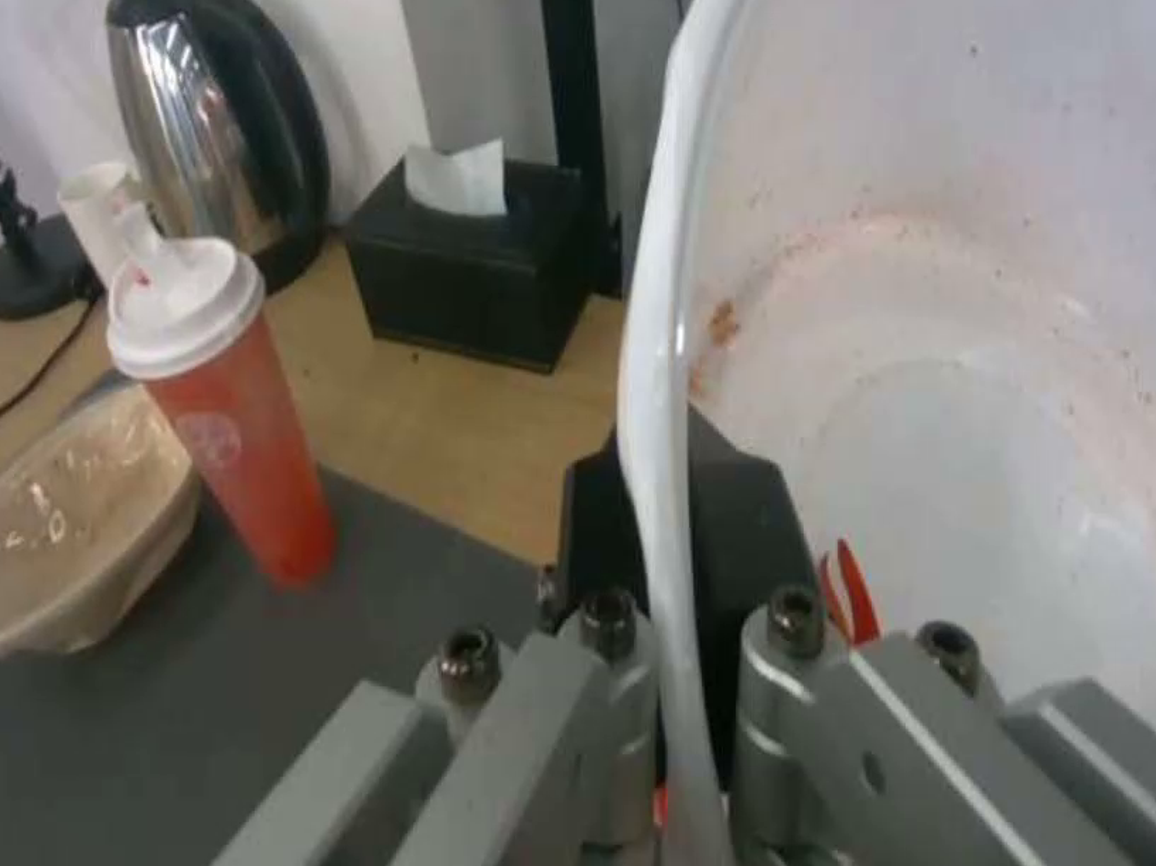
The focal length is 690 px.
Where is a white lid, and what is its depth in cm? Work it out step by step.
Pixel: (187, 295)
Edges: (109, 288), (260, 306)
Size in the image = sqrt((260 - 109)^2 + (306 - 288)^2) = 152 px
Real size: about 8.8 cm
Depth = focal length * real size / size in the image = 690 * 8.8 / 152 = 39.9 cm
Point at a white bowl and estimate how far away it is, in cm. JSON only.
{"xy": [41, 566], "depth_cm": 51.0}
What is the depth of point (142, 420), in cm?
56.2
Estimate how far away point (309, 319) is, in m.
0.721
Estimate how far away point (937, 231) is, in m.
0.196
